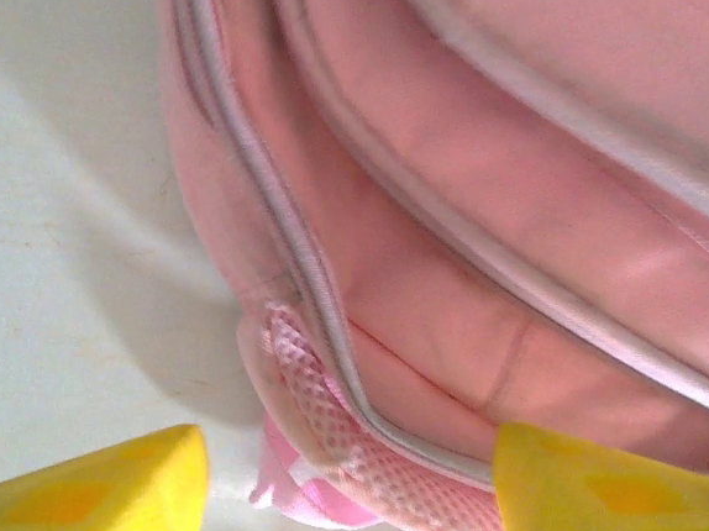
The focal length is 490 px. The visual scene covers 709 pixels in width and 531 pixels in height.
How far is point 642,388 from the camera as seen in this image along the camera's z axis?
126mm

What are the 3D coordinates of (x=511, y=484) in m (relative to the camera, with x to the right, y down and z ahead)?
(0.027, 0.038, 0.085)

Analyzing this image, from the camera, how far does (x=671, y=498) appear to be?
0.217 ft

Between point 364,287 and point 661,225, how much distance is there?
0.234 ft

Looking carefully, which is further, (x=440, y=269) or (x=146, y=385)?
(x=146, y=385)

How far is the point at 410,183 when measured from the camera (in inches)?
4.70

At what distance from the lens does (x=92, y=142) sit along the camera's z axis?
5.73 inches

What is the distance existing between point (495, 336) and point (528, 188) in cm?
3.8

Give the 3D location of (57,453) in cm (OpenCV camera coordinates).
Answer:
(-9.8, 6.2, 15.6)

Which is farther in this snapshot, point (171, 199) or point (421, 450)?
point (171, 199)

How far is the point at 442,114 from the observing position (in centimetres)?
11.6

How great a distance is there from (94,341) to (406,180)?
4.41 inches

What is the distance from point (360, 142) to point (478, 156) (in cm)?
2.9

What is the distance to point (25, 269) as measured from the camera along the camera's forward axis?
0.479 feet

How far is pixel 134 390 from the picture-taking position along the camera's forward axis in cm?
15.9

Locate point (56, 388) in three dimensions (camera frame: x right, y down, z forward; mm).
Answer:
(-96, 40, 153)

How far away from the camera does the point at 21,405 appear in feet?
0.496

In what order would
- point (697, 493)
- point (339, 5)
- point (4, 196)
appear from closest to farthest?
point (697, 493) → point (339, 5) → point (4, 196)

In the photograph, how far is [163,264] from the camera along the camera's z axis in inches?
6.12

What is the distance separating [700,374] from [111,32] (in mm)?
185

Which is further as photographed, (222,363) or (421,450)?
(222,363)

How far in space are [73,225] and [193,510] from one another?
102 millimetres

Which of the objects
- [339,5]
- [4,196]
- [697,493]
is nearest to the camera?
[697,493]
